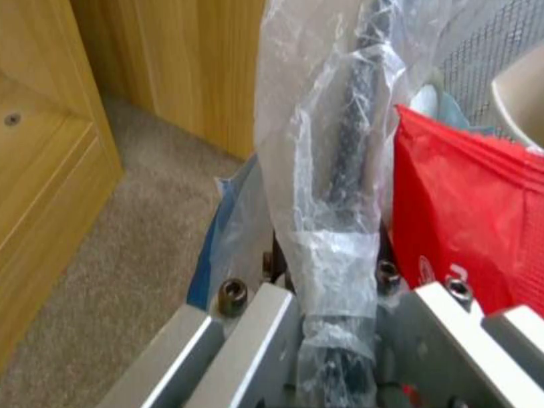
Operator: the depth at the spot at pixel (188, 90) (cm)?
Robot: 43.5 cm
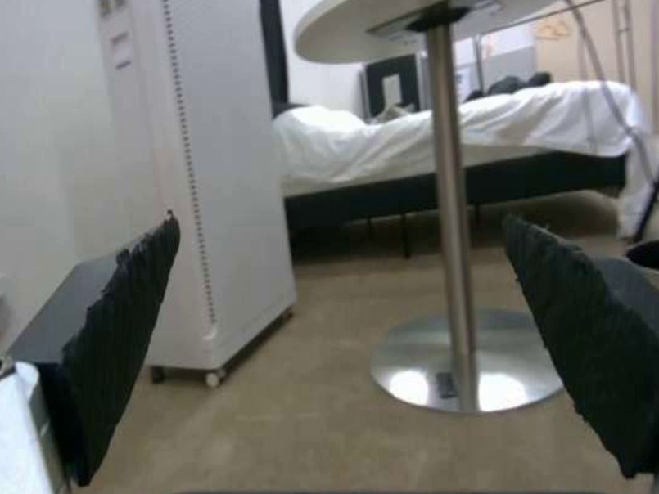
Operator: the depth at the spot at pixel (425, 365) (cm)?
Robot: 110.3 cm
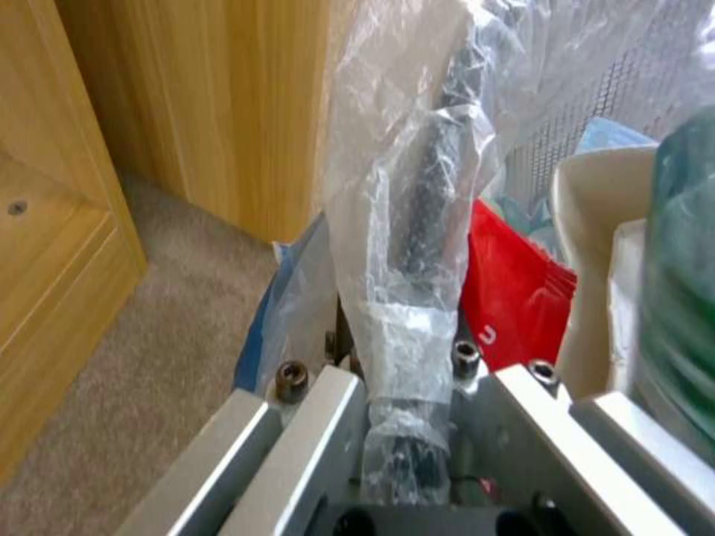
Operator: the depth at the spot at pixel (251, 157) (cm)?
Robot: 40.0 cm
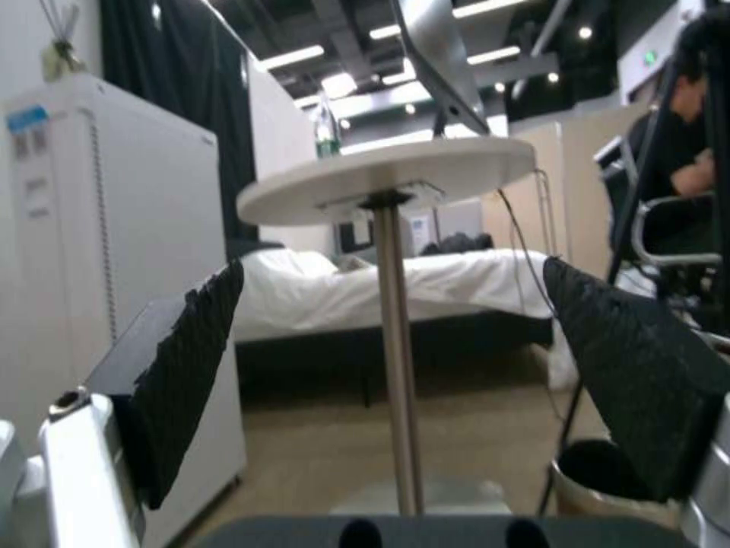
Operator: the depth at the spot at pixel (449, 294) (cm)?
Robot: 184.1 cm
